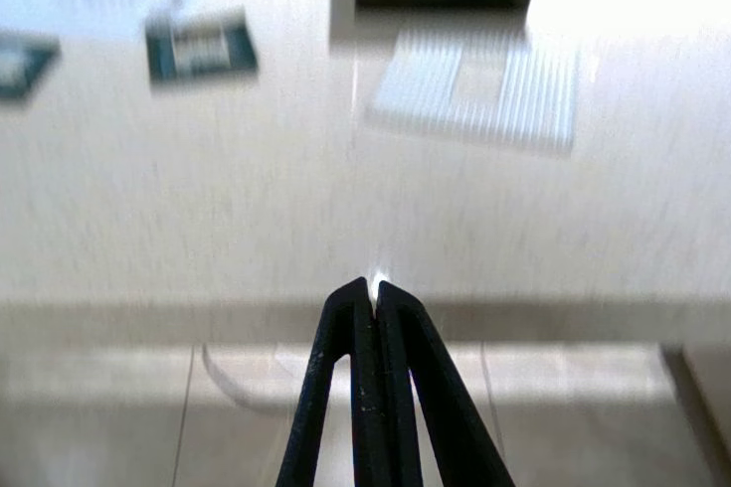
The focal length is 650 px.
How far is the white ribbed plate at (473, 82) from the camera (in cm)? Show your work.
True size ≈ 12.1 cm
Edges: (387, 70), (574, 97)
Size in pixels = √((574 − 387)² + (97 − 70)²) = 189 px
Depth = focal length × true size / size in pixels = 650 × 12.1 / 189 = 41.6 cm
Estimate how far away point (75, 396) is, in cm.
126.6
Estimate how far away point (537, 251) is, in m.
0.322
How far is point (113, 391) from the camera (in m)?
1.266
